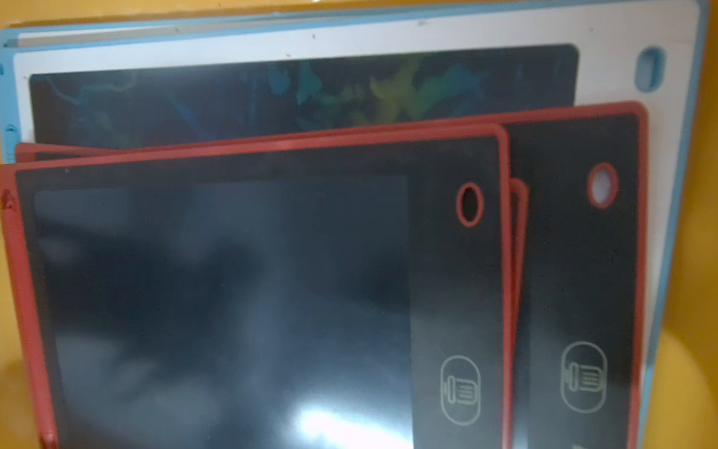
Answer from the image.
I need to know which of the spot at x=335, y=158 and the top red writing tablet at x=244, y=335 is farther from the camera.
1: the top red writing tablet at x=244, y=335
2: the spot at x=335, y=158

1: the top red writing tablet at x=244, y=335

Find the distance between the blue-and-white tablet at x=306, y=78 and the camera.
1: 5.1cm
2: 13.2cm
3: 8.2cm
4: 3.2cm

2: 13.2cm

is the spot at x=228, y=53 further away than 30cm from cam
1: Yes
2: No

2: No

